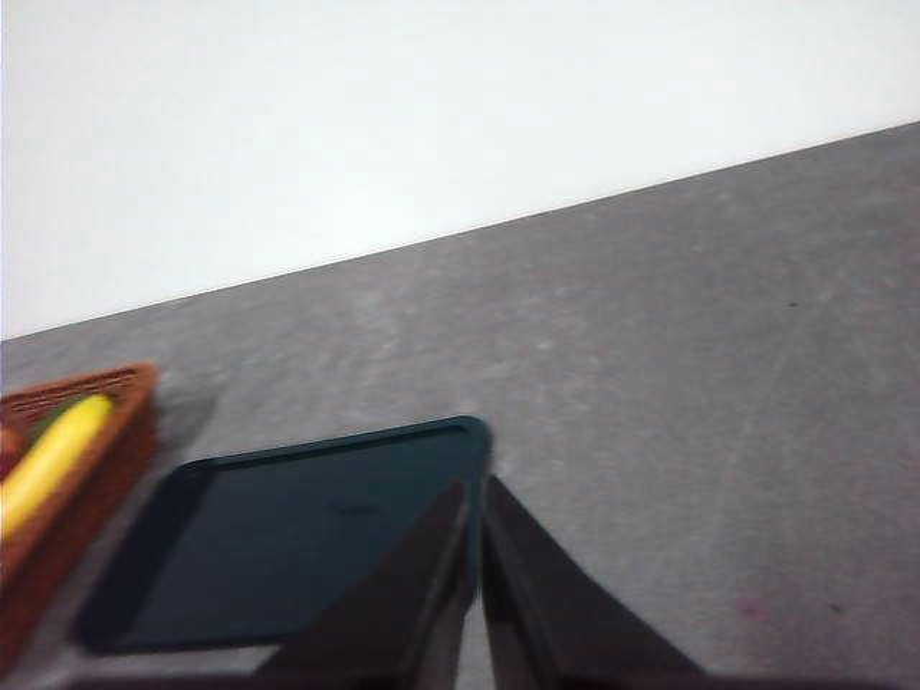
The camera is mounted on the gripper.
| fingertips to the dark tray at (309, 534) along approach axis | 24cm. |
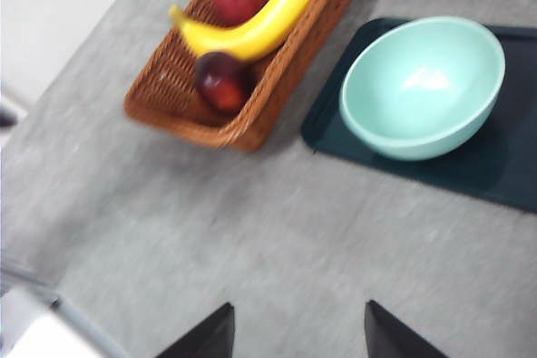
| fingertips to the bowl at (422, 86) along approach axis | 28cm. |
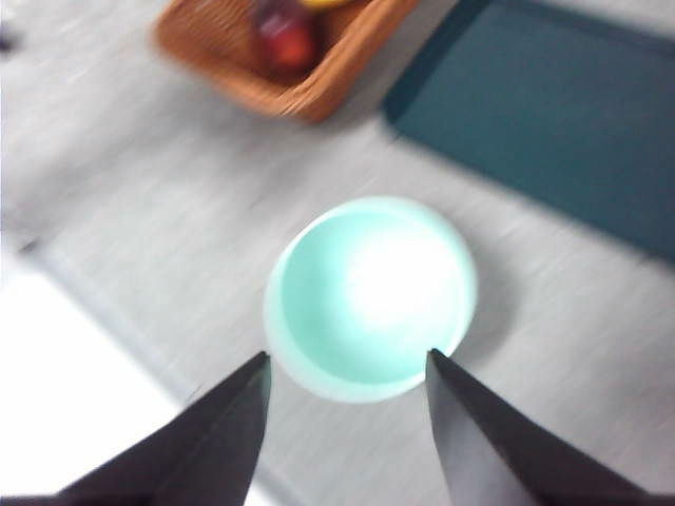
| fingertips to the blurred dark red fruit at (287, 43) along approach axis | 31cm. |
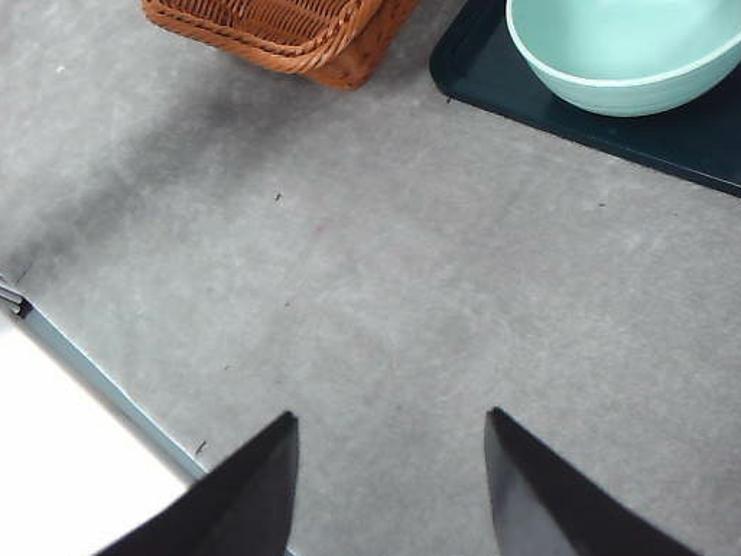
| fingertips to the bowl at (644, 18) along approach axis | 28cm. |
